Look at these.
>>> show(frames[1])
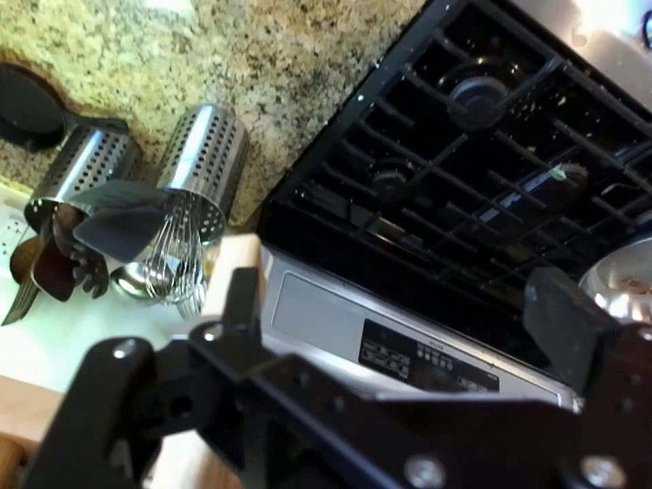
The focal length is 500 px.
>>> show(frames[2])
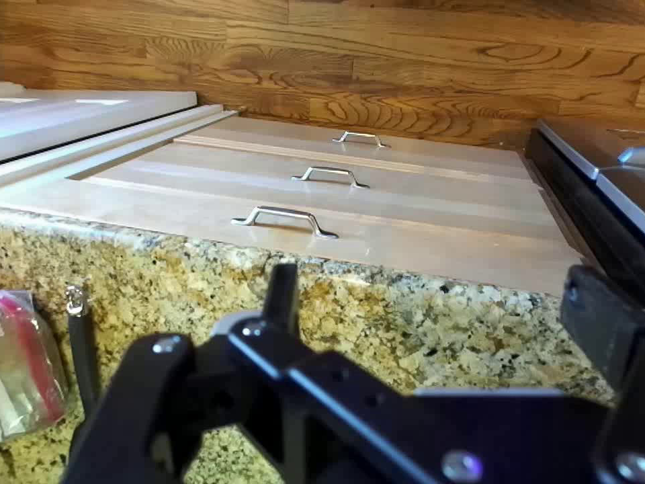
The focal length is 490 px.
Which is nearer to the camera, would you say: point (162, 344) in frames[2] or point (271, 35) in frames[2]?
Point (162, 344) in frames[2].
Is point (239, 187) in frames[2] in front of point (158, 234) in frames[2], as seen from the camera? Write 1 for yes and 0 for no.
0
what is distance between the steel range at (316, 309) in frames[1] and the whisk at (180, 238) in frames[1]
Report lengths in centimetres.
25.2 centimetres.
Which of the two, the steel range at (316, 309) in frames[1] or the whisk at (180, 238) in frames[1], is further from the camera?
The steel range.
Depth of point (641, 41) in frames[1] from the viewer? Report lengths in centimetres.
62.9 centimetres.
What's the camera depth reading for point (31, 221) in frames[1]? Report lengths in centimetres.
72.7 centimetres.
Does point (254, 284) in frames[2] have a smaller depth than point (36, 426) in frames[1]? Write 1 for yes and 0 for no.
0
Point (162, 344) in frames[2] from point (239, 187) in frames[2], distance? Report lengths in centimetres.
61.1 centimetres.
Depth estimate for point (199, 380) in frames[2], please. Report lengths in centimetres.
10.9 centimetres.
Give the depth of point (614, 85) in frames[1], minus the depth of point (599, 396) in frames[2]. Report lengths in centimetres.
23.5 centimetres.
